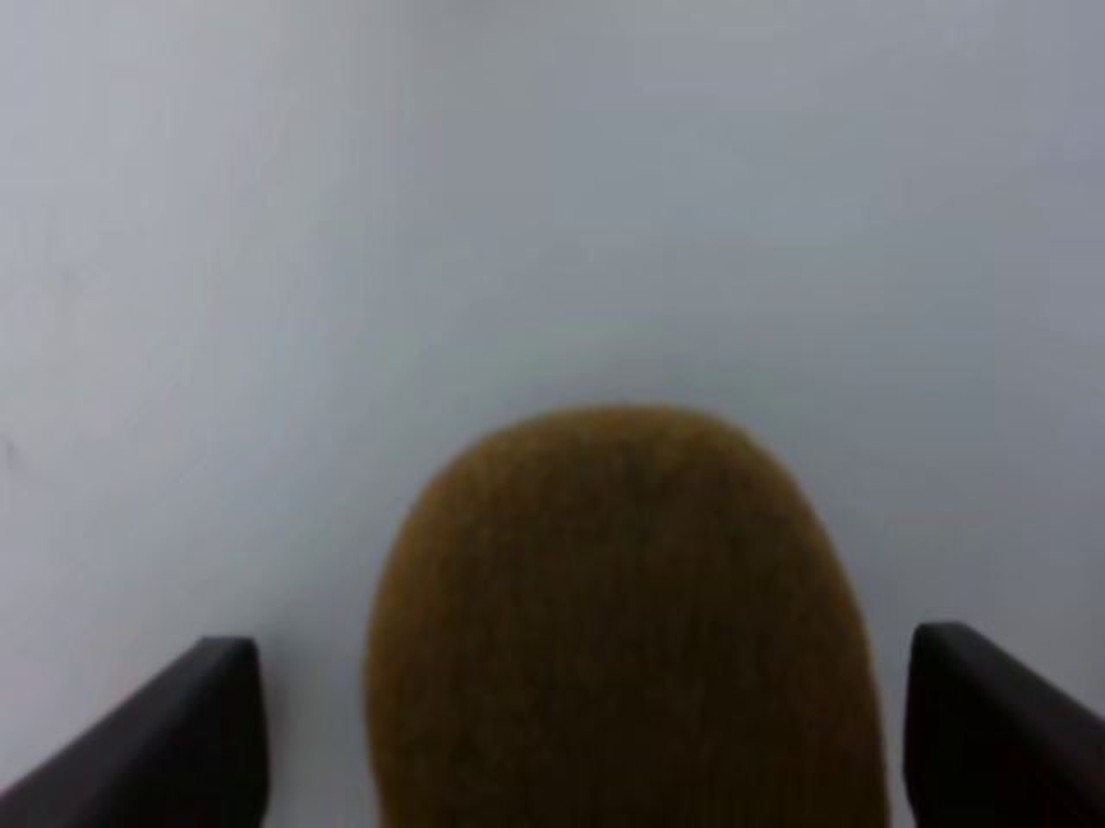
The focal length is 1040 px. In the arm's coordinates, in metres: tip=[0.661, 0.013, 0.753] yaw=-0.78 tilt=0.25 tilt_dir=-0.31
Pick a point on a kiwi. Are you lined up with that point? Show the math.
Kiwi: pixel (605, 589)
Where the gripper would land: (592, 687)
Offset right in the picture ≈ -0.003 m
Offset up in the picture ≈ 0.018 m
Picture right, in the arm's axes = (cos(yaw), sin(yaw)) = (cos(-0.78), sin(-0.78)) = (0.711, -0.703)
Picture up, in the arm's axes = (-sin(yaw), cos(yaw)) = (0.703, 0.711)
Move = offset right × picture right + offset up × picture up = -0.003 × (0.711, -0.703) + 0.018 × (0.703, 0.711) = (0.011, 0.015) m
Target = tip + move = (0.661, 0.013) + (0.011, 0.015) = (0.672, 0.028) m
Distance to move = √(0.011² + 0.015²) = 0.019 m
Lined up (within 0.02 m)? 0.019 < 0.02, so yes
